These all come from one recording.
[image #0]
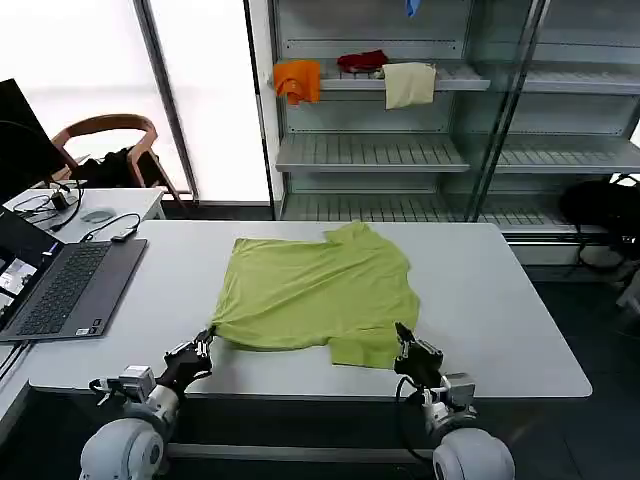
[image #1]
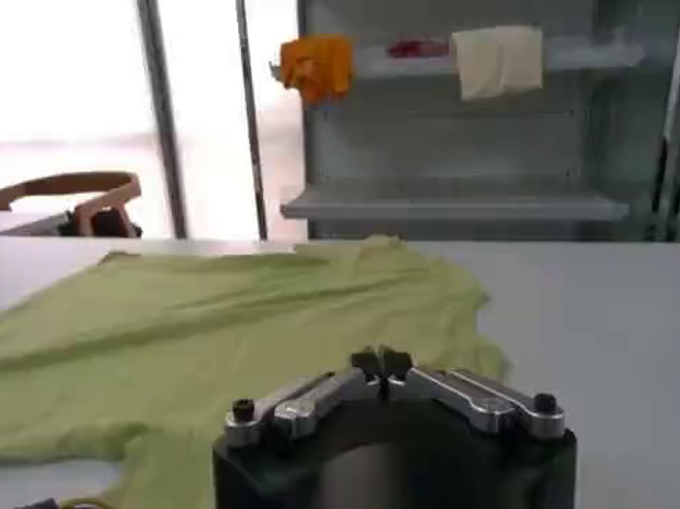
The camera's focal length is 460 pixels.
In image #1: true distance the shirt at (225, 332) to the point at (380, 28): 4.4 ft
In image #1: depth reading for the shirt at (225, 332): 1.4 ft
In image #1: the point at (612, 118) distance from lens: 4.1 ft
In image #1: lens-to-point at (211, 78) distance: 6.1 ft
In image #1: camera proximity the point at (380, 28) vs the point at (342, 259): the point at (342, 259)
